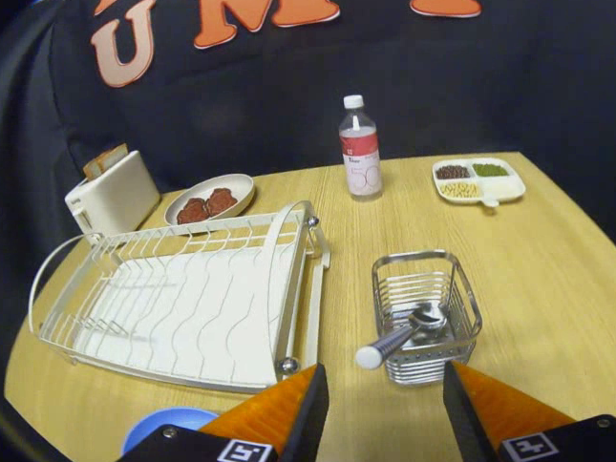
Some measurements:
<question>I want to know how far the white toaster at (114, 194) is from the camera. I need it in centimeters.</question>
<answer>Maybe 55.0cm.</answer>
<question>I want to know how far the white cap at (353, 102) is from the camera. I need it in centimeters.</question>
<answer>Maybe 41.6cm.</answer>
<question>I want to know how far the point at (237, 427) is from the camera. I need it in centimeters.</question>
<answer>Maybe 8.6cm.</answer>
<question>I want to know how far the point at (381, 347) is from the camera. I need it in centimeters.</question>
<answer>Maybe 13.3cm.</answer>
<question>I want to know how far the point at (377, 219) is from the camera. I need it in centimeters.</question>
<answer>Maybe 46.4cm.</answer>
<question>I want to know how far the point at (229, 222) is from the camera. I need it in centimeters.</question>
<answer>Maybe 40.6cm.</answer>
